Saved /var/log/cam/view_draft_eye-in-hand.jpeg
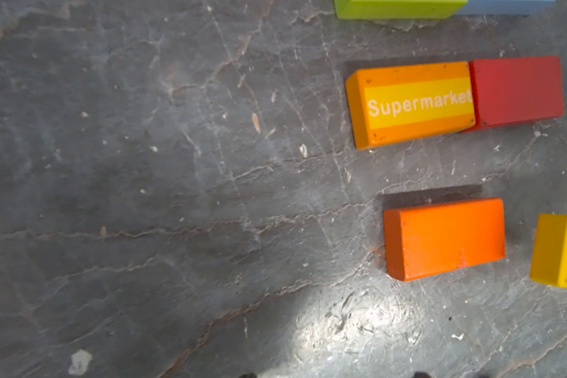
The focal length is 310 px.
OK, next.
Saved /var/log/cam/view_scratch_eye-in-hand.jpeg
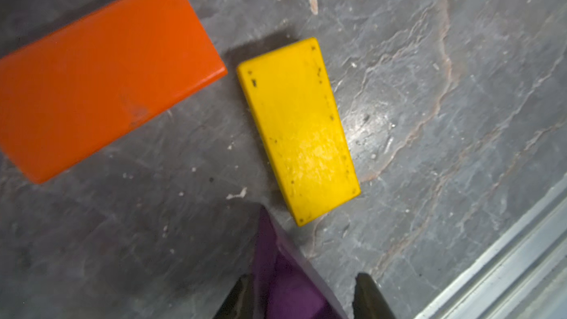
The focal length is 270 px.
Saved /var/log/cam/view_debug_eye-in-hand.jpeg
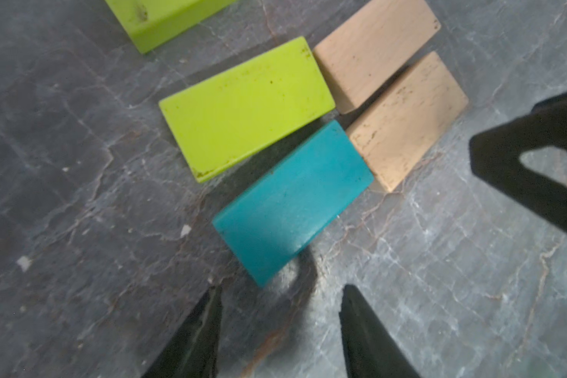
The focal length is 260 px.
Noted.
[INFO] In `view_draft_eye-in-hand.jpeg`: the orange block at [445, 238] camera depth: 14.4 cm
